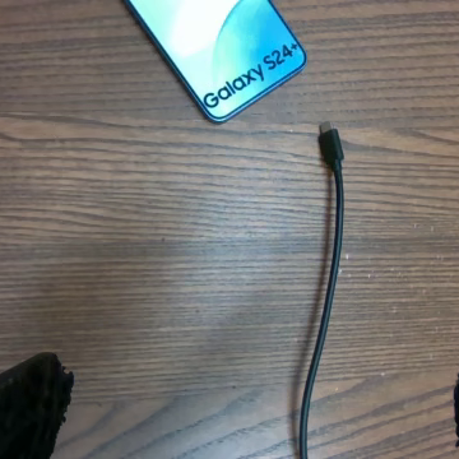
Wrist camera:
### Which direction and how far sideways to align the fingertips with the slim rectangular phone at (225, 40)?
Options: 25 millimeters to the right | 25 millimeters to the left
25 millimeters to the left

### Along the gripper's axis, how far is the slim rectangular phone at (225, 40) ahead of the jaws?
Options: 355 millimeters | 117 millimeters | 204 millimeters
204 millimeters

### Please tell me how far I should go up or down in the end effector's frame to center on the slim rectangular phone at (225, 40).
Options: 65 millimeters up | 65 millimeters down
65 millimeters up

